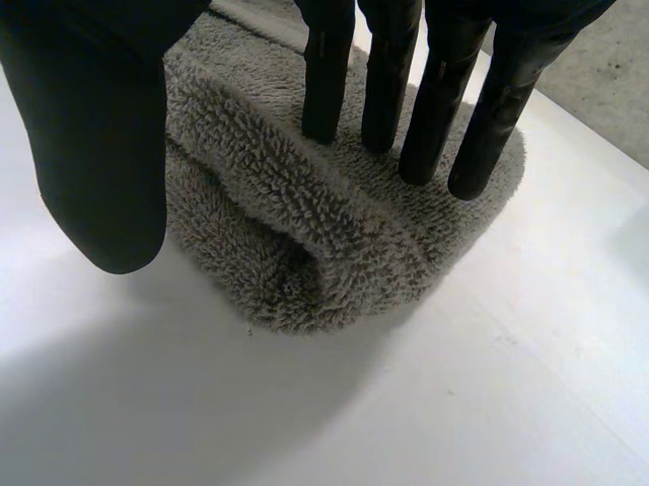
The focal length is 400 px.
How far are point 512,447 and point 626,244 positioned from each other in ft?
0.765

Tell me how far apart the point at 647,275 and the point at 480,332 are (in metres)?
0.191

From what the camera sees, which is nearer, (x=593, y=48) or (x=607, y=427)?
(x=607, y=427)

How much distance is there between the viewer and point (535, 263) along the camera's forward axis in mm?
228

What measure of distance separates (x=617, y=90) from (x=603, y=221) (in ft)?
1.155

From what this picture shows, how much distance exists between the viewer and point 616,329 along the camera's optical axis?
21.7 centimetres

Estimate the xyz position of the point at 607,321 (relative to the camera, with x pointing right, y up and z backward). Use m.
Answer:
(0.159, -0.045, -0.220)

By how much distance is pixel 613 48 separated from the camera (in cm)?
53.6

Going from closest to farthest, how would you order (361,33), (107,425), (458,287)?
1. (107,425)
2. (458,287)
3. (361,33)

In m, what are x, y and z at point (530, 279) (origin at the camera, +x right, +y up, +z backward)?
(0.114, -0.022, -0.216)

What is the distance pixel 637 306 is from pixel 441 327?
0.160 m

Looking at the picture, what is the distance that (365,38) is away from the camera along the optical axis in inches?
15.60

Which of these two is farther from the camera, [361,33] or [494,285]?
[361,33]

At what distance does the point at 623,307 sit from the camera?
0.236 m

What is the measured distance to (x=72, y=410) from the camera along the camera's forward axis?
0.402 ft

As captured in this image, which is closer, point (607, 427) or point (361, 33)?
point (607, 427)

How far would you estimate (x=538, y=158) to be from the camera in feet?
1.165

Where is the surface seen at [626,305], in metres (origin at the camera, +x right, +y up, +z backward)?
(0.184, -0.040, -0.238)

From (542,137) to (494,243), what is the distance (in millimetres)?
254

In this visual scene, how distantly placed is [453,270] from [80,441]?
0.163 metres

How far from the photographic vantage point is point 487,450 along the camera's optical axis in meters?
0.145

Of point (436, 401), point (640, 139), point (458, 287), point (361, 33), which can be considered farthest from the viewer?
point (640, 139)

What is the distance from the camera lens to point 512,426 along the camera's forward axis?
154 mm
